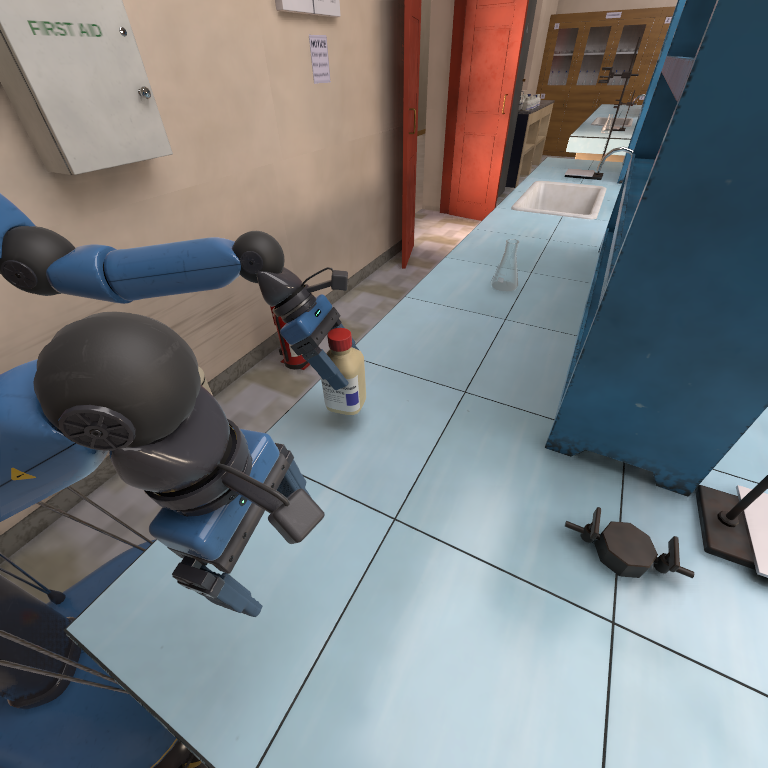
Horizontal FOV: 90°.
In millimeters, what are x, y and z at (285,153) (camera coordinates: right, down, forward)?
(-533, -1248, 2053)

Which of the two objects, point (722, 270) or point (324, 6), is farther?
point (324, 6)

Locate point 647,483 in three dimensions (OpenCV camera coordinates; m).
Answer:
(0.432, 0.163, 0.622)

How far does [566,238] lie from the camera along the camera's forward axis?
57.75 inches

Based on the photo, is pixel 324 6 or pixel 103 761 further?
pixel 324 6

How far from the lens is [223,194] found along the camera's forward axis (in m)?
1.793

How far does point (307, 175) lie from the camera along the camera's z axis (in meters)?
2.250

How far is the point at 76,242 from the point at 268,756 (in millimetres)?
1613

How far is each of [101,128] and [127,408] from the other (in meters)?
1.488

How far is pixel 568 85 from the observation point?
6356 millimetres

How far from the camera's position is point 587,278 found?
1.199 m

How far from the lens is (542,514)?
584 millimetres

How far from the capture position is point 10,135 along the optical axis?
1115 millimetres

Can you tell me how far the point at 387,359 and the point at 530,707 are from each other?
25.63 inches

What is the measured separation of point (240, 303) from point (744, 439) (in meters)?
2.077

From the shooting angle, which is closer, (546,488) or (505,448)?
(546,488)

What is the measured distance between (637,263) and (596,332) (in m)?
0.101

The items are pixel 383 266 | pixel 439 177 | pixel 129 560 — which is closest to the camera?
pixel 129 560

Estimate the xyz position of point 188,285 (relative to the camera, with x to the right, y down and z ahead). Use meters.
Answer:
(-0.288, -0.145, 0.559)

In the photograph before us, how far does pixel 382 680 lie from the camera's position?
1.414 feet

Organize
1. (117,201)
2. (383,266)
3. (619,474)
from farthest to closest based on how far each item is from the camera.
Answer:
(383,266)
(117,201)
(619,474)

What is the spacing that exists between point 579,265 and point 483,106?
3310 mm

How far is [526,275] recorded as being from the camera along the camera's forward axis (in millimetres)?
1225
